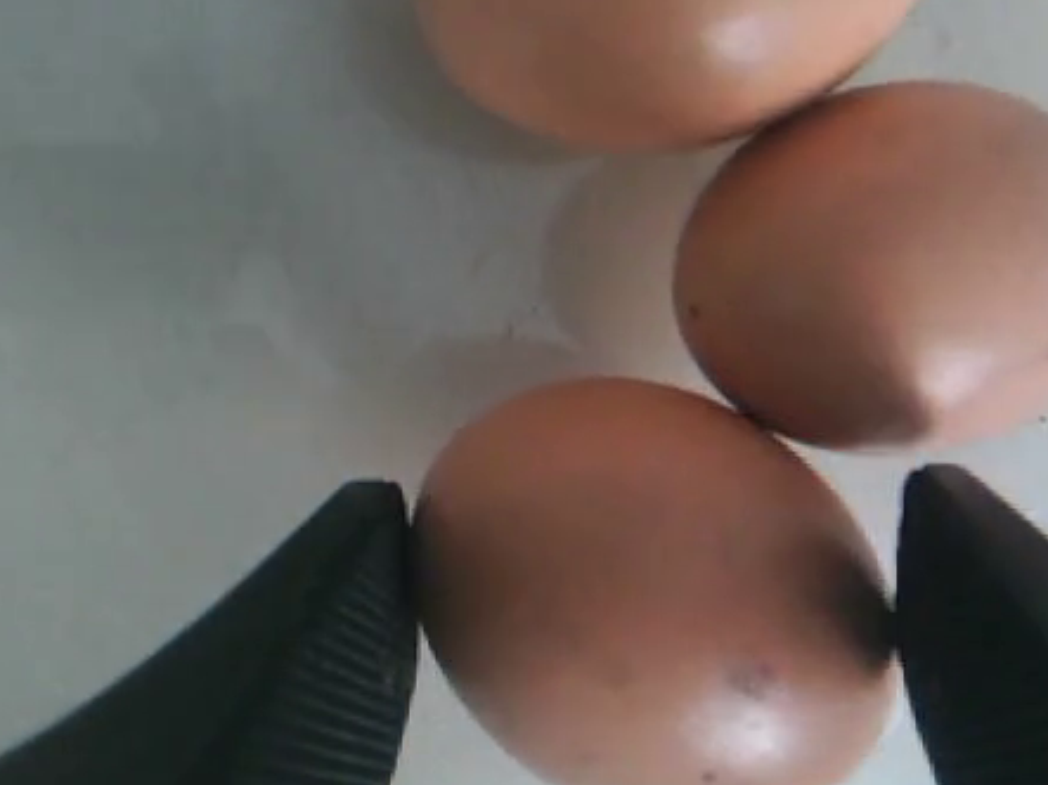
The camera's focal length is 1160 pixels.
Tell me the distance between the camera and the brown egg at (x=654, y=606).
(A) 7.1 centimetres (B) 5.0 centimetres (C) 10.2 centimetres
C
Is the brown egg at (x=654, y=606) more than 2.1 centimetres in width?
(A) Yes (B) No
A
